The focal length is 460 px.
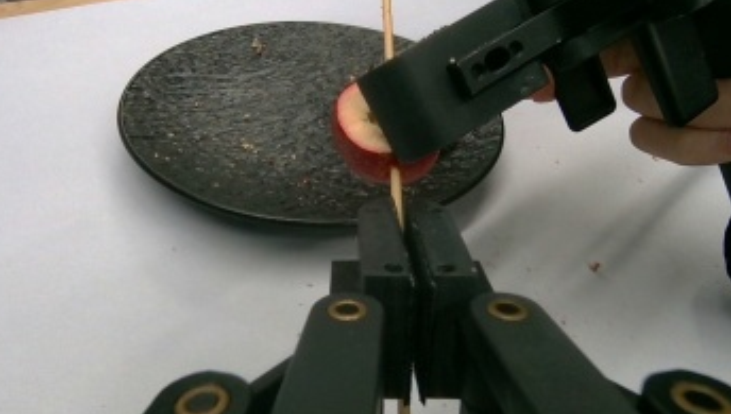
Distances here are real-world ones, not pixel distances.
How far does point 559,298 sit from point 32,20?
0.411 meters

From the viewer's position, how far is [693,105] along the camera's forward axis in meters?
0.115

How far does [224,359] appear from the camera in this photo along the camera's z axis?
0.162m

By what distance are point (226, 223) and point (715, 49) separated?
7.49 inches

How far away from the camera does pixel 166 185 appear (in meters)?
0.192

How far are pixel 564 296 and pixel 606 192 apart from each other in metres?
0.089

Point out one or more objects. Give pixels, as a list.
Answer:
- skewer (389, 20)

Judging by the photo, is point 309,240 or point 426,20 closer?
point 309,240

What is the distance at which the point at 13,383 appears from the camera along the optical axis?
14.8cm

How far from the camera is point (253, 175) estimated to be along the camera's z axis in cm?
22.0

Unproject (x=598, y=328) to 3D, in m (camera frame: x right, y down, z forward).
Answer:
(0.095, 0.050, 0.190)

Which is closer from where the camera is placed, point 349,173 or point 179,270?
point 179,270

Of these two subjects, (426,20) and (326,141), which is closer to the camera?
(326,141)

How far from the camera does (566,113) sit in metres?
0.160

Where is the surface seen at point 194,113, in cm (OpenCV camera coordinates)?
(-9.4, -5.1, 25.0)

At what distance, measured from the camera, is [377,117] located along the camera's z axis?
106 millimetres

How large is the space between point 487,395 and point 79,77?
32.3cm

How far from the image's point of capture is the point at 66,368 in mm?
154
